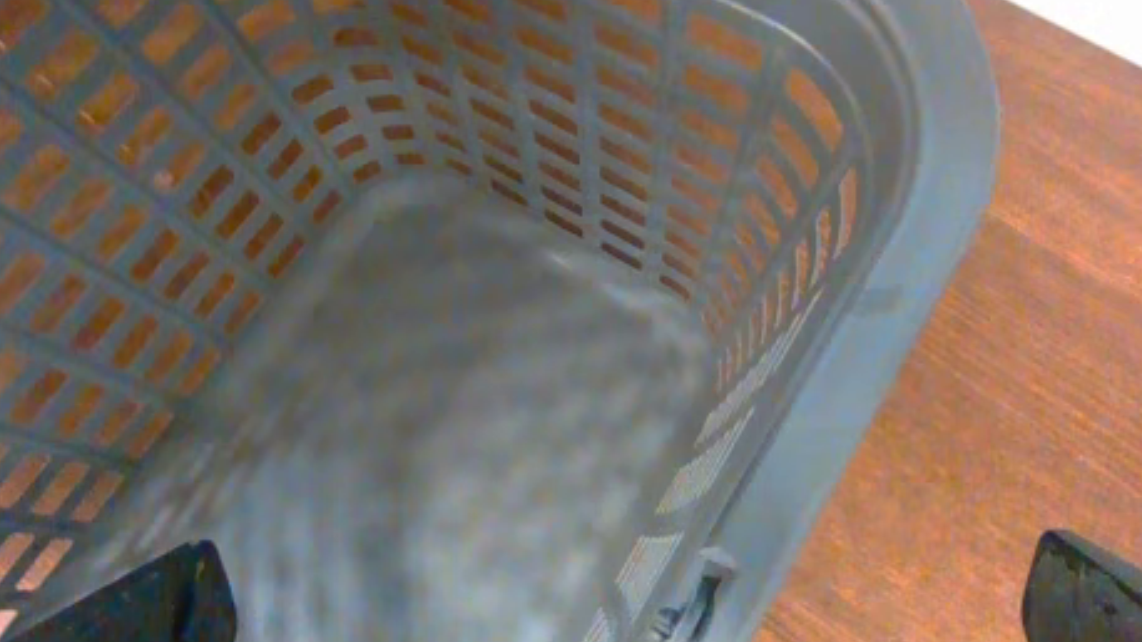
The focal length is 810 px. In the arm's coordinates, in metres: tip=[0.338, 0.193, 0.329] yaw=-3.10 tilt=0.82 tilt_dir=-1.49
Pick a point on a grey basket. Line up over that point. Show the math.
Grey basket: at (347, 130)
Where the gripper would land: (642, 591)
Gap right in the image ≈ -0.162 m
Gap up in the image ≈ 0.228 m
Image right, in the arm's axes = (cos(yaw), sin(yaw)) = (cos(-3.10), sin(-3.10)) = (-0.999, -0.042)
Image up, in the arm's axes = (-sin(yaw), cos(yaw)) = (0.042, -0.999)
Move = gap right × image right + gap up × image up = -0.162 × (-0.999, -0.042) + 0.228 × (0.042, -0.999) = (0.171, -0.221) m
Goal = tip + move = (0.338, 0.193) + (0.171, -0.221) = (0.509, -0.028) m
Distance to move = √(0.171² + (-0.221)²) = 0.279 m
Already lined up (within 0.02 m)? 0.279 ≥ 0.02, so no
